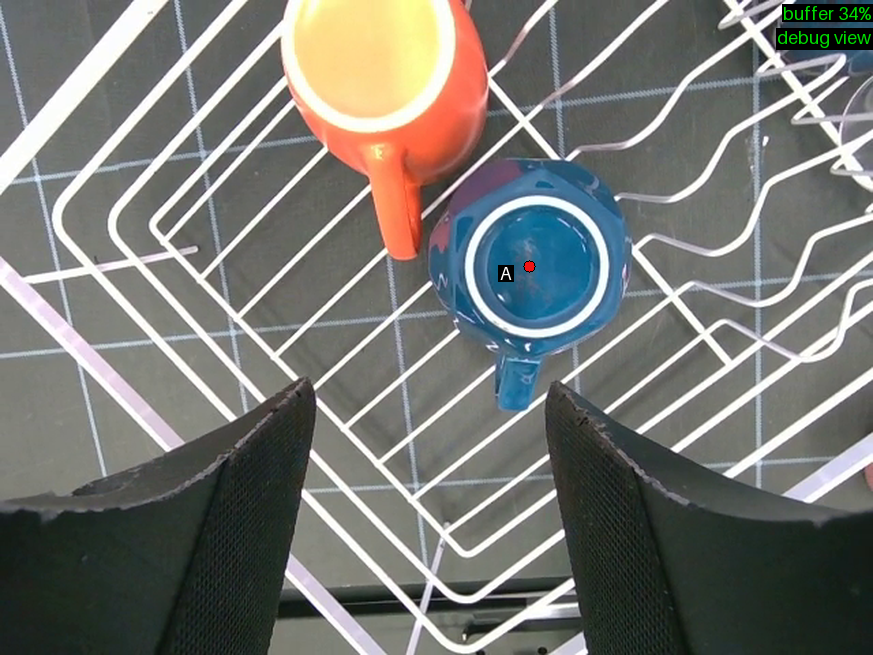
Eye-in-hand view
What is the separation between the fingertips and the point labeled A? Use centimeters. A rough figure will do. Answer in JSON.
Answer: {"result_cm": 6}
